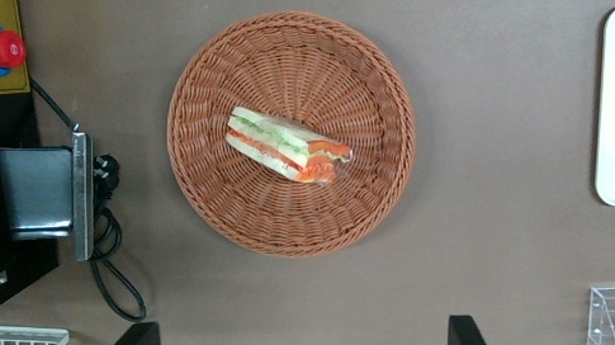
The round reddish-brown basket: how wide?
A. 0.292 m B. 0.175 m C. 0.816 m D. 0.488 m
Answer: A
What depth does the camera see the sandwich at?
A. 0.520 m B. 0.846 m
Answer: A
